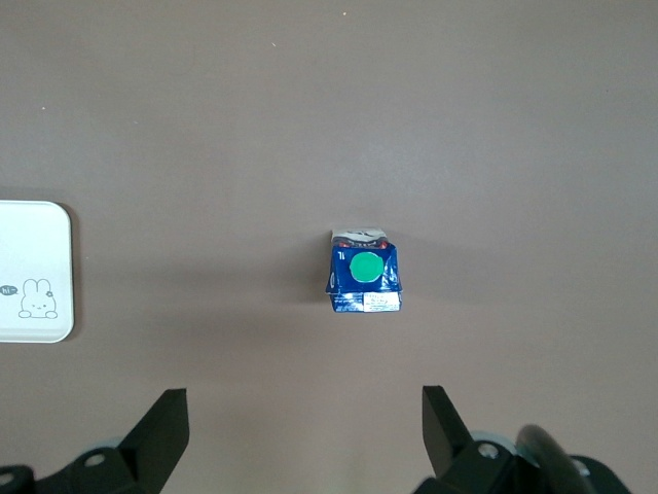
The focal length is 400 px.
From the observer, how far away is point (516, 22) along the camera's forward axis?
1.943 feet

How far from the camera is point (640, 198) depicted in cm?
62.2

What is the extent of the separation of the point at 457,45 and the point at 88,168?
58.7cm

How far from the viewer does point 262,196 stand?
0.610 meters

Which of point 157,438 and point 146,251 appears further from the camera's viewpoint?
point 146,251

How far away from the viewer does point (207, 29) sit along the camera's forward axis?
1.918ft

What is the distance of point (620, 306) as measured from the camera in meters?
0.639

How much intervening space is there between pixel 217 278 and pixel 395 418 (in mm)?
367

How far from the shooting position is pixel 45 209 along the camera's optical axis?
0.597 m

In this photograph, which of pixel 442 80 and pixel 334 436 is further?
pixel 334 436

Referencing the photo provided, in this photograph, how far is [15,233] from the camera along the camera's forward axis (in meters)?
0.601

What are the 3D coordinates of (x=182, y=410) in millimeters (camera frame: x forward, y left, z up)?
(144, 54, -59)

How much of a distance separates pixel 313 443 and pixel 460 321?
1.023ft

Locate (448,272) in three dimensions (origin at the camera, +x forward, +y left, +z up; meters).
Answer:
(0.628, -0.185, -0.037)

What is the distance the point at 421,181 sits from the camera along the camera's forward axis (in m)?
0.613

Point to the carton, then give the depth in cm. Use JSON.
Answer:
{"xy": [363, 273], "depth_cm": 42.6}

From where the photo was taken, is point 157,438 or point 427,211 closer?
point 157,438

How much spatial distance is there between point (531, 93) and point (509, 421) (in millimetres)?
527
